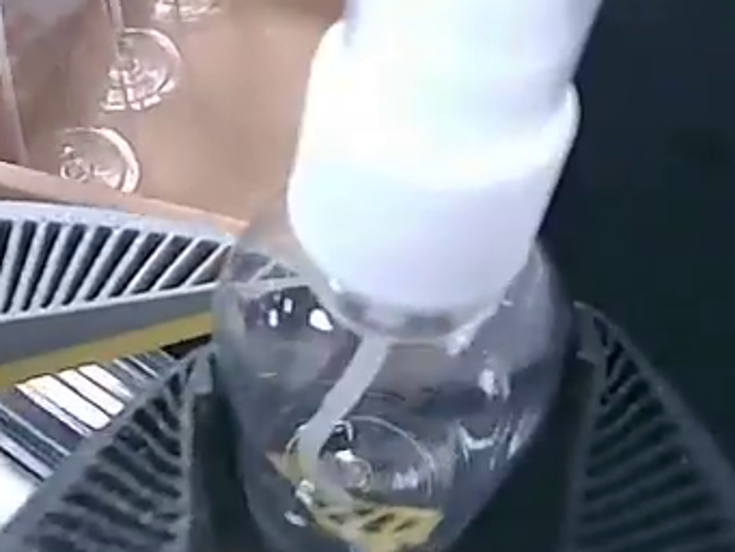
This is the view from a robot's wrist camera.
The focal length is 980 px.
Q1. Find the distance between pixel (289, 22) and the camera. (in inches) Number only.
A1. 14

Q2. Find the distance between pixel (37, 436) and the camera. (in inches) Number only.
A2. 11

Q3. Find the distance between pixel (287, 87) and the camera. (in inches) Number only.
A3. 13

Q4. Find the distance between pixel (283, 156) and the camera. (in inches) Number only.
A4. 13

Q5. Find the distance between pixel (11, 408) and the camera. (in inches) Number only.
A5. 11

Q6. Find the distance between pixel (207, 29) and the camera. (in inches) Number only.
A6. 13

